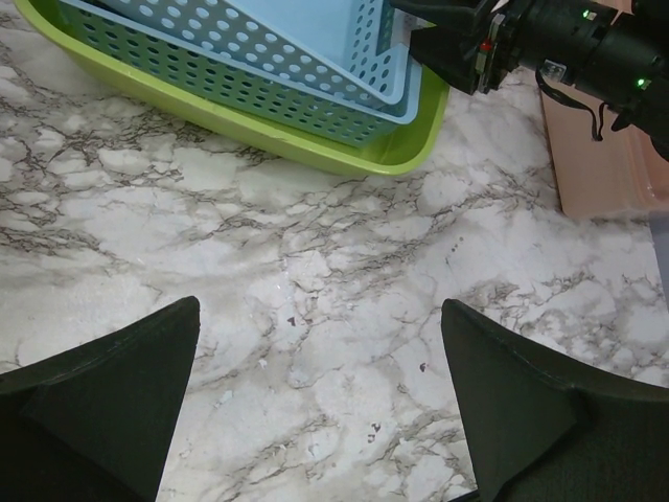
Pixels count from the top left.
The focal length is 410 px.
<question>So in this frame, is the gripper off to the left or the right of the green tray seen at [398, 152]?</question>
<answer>left</answer>
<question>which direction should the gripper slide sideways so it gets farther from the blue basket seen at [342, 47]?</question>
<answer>left</answer>
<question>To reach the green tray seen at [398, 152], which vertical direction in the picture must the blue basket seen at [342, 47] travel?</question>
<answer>down</answer>
